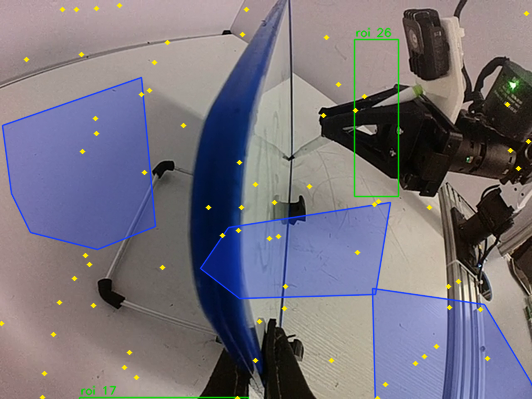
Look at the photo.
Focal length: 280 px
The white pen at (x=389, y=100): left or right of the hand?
Right
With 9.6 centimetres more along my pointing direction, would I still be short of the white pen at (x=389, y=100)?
Yes
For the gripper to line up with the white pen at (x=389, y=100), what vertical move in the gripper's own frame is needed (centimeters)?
Up: 6.8 centimetres
